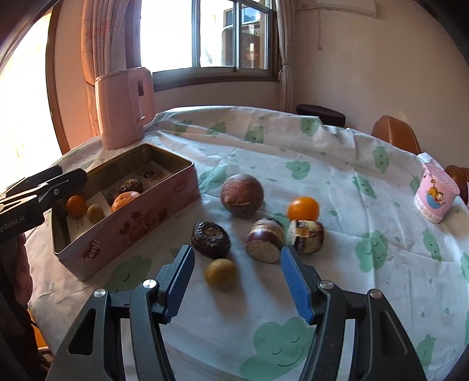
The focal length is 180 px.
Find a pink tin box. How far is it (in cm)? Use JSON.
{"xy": [137, 225], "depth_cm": 17.1}
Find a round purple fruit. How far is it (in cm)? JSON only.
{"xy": [241, 194], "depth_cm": 18.1}
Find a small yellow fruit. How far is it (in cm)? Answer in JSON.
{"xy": [220, 274], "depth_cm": 13.1}
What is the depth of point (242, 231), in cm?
19.0
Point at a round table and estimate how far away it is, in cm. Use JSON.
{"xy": [322, 152], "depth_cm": 32.1}
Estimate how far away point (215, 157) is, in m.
0.31
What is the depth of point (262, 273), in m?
0.15
